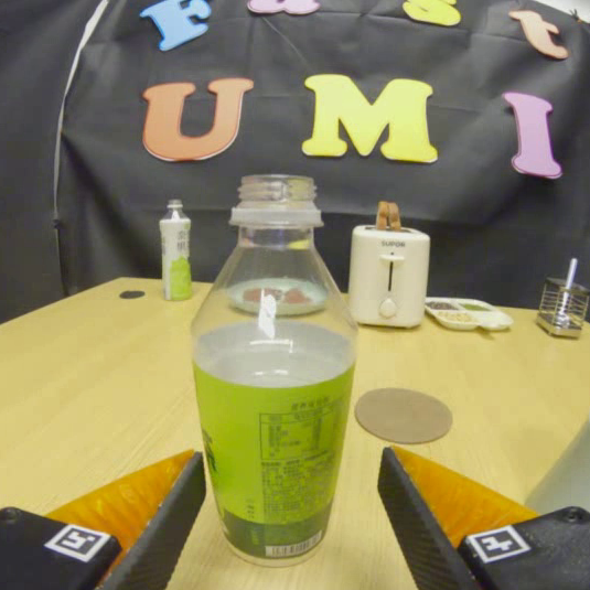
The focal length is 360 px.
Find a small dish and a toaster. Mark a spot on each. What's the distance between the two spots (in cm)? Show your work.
Small dish: pixel (468, 313), depth ≈ 56.0 cm
Toaster: pixel (388, 274), depth ≈ 48.6 cm
Offset across the image ≈ 17.5 cm
Depth offset = 56.0 - 48.6 = 7.4 cm
Straight-line distance = √(offset across the image² + depth offset²) = √(17.5² + 7.4²) = 19.0 cm
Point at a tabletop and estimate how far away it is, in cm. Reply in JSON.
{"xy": [47, 408], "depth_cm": 26.0}
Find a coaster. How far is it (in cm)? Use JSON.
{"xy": [401, 415], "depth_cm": 28.9}
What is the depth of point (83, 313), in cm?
54.2
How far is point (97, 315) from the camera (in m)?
0.539
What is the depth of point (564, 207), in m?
0.706
